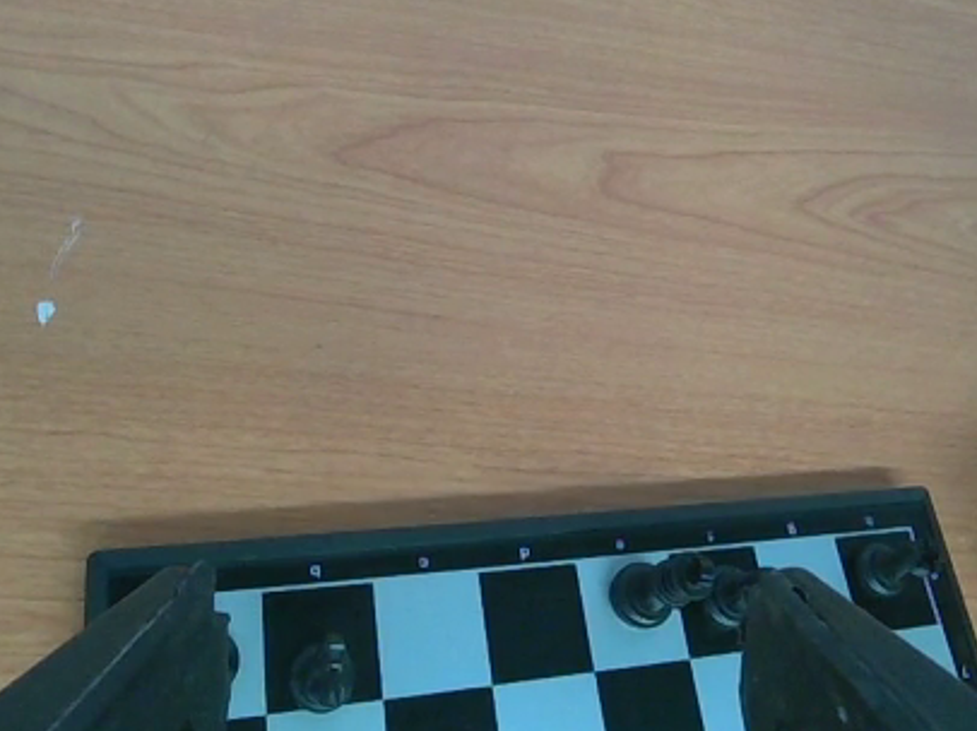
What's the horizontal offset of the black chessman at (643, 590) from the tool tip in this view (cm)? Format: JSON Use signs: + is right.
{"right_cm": 4.8}
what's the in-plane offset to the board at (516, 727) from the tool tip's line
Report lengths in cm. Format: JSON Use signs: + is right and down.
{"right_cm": 0.9, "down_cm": 15.1}
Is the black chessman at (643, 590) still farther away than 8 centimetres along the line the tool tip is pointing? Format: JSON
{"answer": true}
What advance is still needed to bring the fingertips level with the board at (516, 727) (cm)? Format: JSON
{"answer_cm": 11.6}
